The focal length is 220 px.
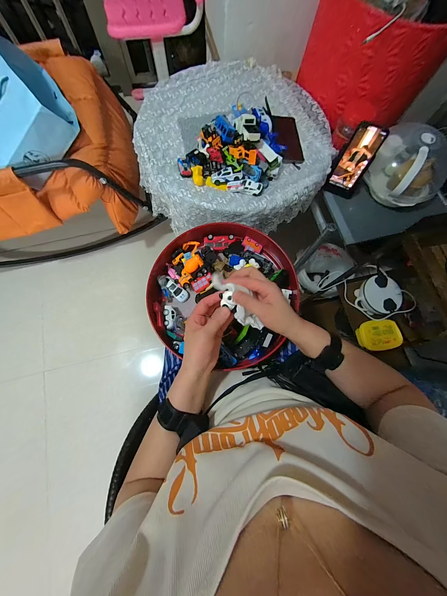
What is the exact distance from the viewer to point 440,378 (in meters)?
0.62

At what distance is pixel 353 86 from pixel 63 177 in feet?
3.17

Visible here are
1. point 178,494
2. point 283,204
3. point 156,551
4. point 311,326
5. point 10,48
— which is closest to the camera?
point 156,551

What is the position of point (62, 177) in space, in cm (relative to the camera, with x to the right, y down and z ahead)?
(-57.1, -42.5, 77.2)

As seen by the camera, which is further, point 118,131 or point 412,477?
point 118,131

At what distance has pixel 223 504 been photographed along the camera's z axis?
0.21 meters

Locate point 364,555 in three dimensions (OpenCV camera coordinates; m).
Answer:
(0.103, 0.188, 0.159)

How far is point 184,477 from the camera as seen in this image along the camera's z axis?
0.26 m

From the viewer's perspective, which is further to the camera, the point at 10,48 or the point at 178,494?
the point at 10,48

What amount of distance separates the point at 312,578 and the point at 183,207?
65.5cm

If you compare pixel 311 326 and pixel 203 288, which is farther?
pixel 203 288

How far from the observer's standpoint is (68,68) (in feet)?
2.74

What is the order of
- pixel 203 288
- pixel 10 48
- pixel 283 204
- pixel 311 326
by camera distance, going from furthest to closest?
pixel 10 48, pixel 283 204, pixel 203 288, pixel 311 326

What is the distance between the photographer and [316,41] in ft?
2.14

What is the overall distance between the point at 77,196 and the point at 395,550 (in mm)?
1061

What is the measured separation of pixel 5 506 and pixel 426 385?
6.149 feet

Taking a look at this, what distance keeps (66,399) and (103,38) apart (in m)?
1.87

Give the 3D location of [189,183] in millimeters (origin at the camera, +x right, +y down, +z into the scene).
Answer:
(-91, -305, 584)

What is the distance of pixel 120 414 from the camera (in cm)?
100.9

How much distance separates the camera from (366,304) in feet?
2.31

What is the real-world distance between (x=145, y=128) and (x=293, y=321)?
0.69 meters

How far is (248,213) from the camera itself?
1.895 ft

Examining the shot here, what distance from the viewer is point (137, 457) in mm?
363
